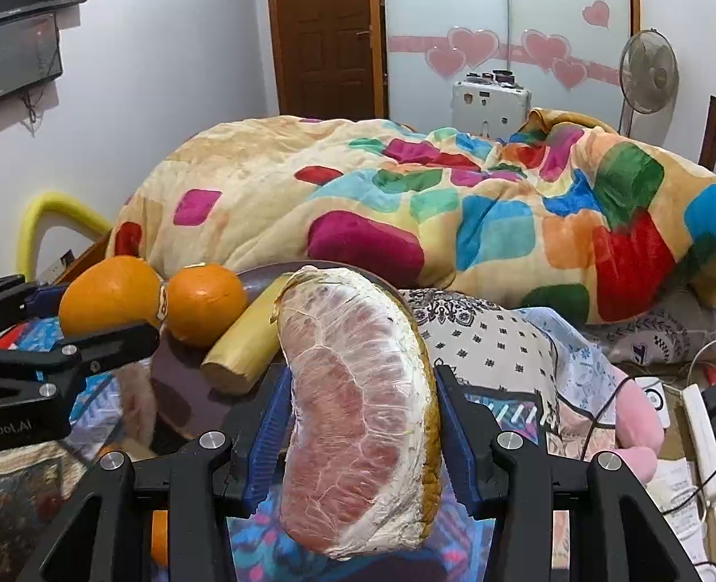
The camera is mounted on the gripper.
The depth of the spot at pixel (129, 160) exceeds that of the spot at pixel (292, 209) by 80 cm.
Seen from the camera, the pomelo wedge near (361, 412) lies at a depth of 10 cm.
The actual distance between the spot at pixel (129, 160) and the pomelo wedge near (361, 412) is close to 171 cm.
